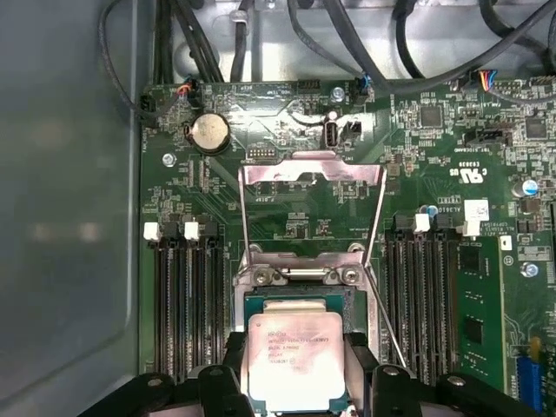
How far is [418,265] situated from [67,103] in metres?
0.18

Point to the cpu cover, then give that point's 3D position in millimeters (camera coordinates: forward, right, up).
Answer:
(313, 169), at (140, 15, 17)

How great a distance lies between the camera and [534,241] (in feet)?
0.60

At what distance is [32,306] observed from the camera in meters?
0.11

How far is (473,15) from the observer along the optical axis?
0.21 meters

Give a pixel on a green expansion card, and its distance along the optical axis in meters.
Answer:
(481, 321), 0.159 meters

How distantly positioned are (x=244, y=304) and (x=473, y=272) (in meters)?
0.11

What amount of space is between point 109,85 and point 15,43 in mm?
60

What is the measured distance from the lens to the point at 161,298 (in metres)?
0.18

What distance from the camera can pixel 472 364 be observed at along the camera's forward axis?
0.17 meters

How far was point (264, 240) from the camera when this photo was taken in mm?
187

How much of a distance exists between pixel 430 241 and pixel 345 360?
0.257 feet

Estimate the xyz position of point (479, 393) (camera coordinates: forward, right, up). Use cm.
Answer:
(9.8, 5.9, -5.2)

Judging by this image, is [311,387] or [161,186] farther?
[161,186]

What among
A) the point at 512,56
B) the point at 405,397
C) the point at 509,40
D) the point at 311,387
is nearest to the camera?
the point at 405,397

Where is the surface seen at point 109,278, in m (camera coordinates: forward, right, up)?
(0.161, -0.078, -0.031)

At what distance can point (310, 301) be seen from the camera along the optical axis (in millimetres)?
162

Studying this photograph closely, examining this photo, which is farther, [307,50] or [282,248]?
[307,50]

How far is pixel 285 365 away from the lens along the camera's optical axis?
15.4 cm
